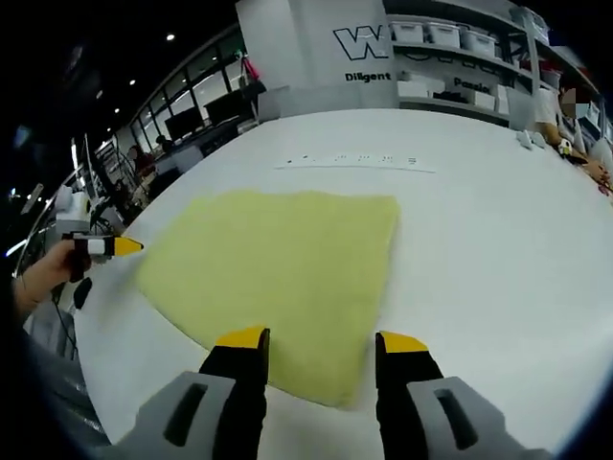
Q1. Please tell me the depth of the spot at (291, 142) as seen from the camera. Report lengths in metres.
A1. 0.493

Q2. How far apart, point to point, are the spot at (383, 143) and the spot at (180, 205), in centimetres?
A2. 46.4

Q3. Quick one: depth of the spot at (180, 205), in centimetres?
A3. 37.4

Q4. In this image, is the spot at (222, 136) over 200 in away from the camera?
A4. No.

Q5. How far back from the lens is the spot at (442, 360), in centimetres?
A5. 10.0

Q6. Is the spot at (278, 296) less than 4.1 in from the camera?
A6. No.

